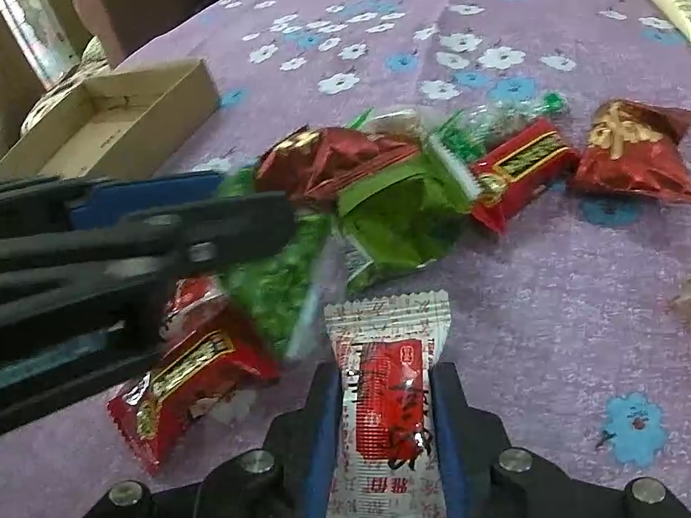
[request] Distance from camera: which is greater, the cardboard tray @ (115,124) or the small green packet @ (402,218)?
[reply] The cardboard tray.
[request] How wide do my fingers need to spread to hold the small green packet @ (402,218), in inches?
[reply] Approx. 1.6 in.
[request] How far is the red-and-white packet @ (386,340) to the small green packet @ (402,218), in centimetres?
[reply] Approx. 4.4 cm.
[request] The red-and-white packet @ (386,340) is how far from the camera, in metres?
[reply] Approx. 0.125 m.
